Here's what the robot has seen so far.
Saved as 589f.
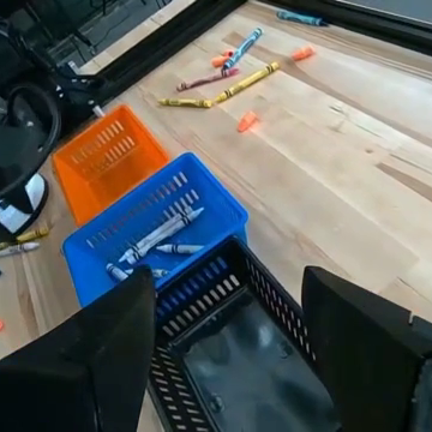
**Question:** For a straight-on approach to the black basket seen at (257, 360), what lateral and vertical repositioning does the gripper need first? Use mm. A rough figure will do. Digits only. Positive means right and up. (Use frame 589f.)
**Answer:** [+34, -149]

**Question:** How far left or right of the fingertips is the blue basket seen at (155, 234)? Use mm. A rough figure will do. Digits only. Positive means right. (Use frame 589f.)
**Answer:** -55

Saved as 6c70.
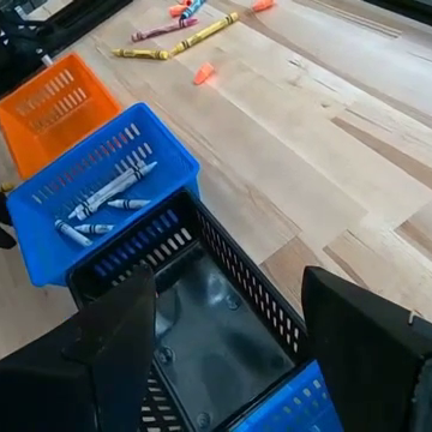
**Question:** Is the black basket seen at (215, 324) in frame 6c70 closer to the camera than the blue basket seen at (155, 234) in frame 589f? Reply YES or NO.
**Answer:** YES

